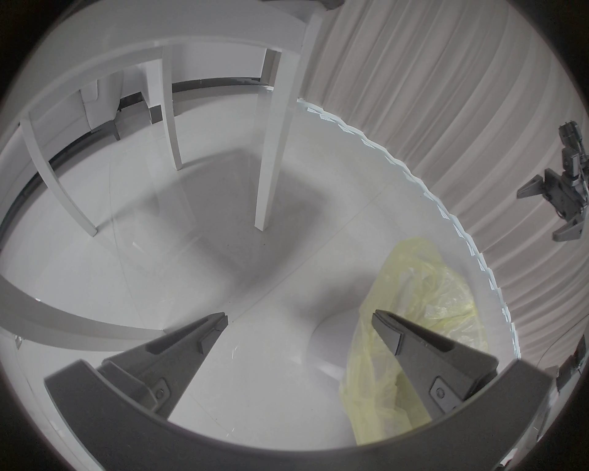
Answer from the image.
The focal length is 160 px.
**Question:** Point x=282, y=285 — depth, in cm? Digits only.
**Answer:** 34.1

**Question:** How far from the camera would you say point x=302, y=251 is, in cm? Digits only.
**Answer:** 39.9

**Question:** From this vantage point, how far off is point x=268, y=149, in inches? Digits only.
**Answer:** 9.0

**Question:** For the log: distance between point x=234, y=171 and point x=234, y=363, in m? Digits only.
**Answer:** 0.528

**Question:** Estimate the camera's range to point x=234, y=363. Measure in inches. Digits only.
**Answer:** 9.2

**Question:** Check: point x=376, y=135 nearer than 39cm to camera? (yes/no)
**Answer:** no

